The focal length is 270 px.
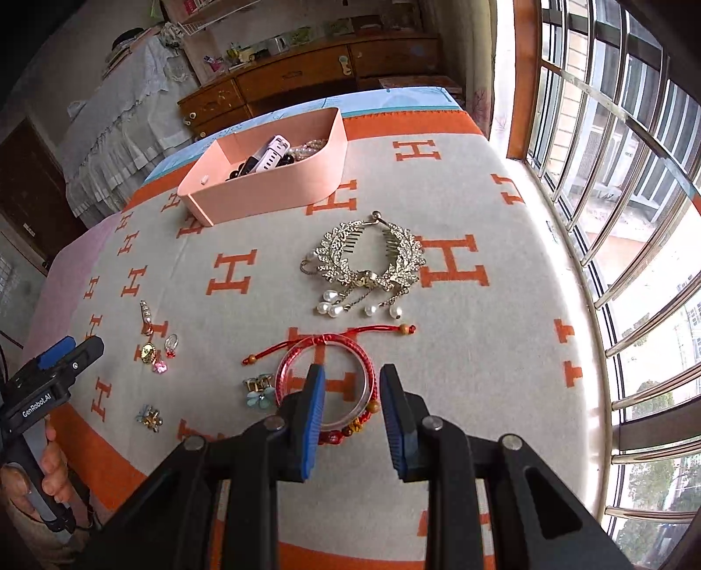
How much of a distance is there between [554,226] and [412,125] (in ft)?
1.87

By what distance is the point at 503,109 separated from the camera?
1.497ft

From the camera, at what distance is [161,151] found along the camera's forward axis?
950mm

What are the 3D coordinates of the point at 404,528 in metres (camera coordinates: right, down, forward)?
(0.028, 0.119, 0.101)

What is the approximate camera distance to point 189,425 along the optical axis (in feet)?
0.50

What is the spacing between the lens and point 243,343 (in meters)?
0.17

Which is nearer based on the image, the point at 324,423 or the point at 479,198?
the point at 324,423

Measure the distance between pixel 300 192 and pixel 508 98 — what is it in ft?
2.07

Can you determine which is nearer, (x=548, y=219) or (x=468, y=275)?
(x=468, y=275)

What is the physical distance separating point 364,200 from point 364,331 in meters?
0.12

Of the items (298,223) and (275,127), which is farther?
(275,127)

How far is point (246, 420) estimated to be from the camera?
14.8 cm

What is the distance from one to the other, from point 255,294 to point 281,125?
8.67 inches

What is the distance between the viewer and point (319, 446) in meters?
0.13

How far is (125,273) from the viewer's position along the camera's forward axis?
0.27 meters

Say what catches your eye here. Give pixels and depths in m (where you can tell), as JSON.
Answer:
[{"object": "blanket", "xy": [482, 351], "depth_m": 0.139}, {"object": "red bracelet", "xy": [327, 382]}]

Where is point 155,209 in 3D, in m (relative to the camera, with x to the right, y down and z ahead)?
(-0.316, -0.150, 0.329)

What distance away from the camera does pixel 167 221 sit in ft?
0.96
